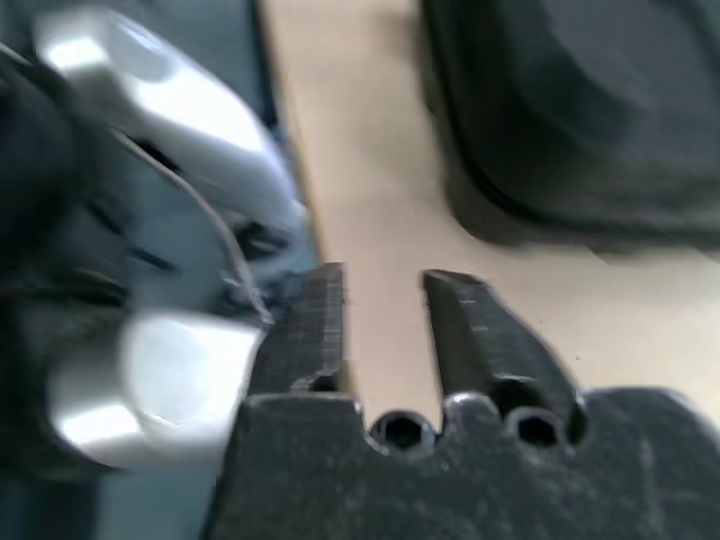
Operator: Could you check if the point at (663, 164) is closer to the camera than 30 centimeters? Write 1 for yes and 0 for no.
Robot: 1
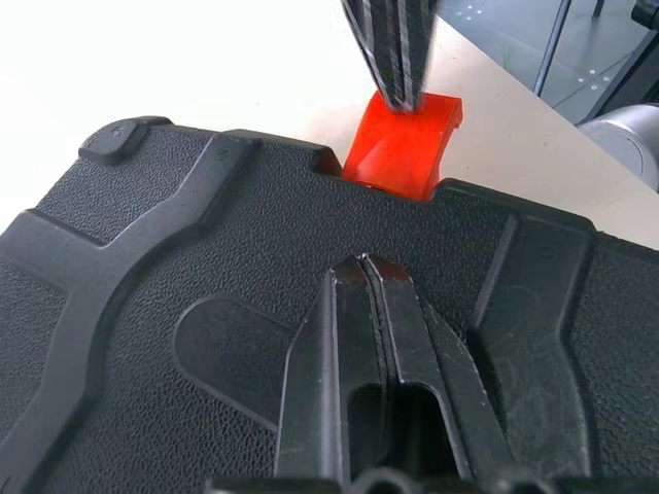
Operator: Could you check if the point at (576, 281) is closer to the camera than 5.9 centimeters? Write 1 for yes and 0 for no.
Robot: 0
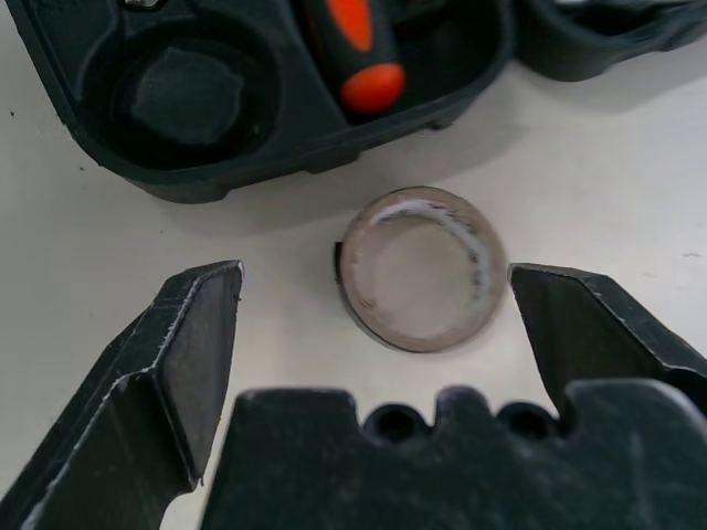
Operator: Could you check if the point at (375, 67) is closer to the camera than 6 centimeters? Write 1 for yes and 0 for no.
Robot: 0
